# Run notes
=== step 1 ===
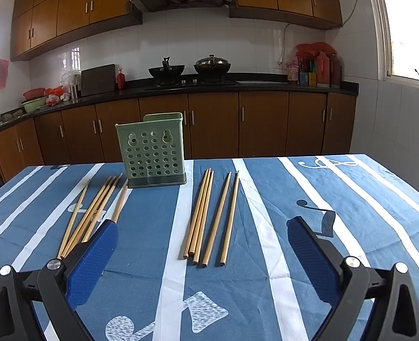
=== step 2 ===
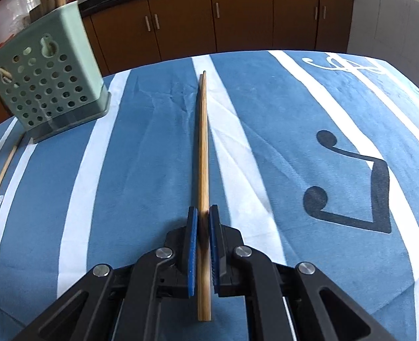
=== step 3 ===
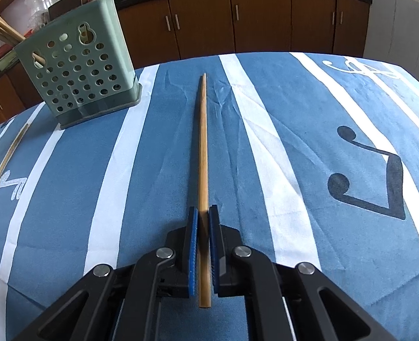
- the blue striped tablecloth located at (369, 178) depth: 135 mm
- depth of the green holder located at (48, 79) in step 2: 154 mm
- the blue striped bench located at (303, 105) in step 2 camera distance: 199 mm
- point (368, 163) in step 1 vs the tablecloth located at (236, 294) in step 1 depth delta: 299 mm
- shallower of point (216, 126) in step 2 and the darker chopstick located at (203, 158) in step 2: The darker chopstick located at (203, 158) in step 2
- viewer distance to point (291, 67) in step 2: 258 mm
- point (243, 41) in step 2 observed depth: 1167 mm
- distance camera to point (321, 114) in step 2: 189 mm
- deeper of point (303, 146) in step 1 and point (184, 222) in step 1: Point (303, 146) in step 1
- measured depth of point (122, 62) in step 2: 1135 mm
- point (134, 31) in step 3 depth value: 1016 mm
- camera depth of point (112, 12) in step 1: 1214 mm
